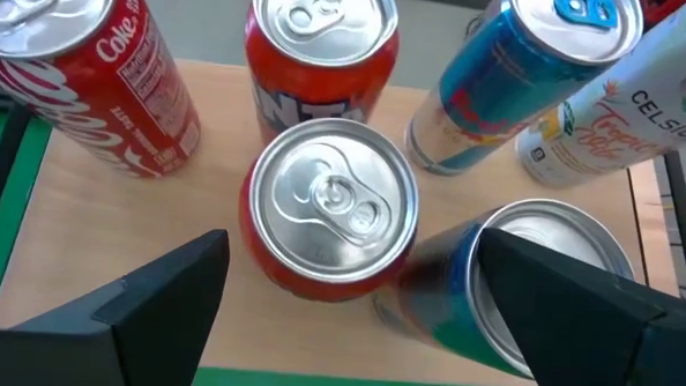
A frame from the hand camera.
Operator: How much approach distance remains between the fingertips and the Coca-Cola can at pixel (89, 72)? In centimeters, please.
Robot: 4.3 cm forward.
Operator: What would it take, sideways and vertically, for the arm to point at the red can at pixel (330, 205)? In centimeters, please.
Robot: 1.0 cm to the left and 0.8 cm up.
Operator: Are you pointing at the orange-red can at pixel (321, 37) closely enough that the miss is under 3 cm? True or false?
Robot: false
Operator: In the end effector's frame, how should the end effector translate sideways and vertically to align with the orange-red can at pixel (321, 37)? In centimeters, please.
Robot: Move 1.4 cm to the left and 5.8 cm up.
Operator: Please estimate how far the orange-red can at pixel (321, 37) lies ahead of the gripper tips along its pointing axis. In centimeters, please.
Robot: 5.2 cm more.
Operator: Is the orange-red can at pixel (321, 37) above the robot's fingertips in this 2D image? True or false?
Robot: True.
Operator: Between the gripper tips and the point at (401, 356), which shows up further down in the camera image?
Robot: In the camera image, the point at (401, 356) appears further down.
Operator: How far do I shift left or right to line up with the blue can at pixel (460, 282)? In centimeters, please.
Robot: About 2.7 cm to the right.
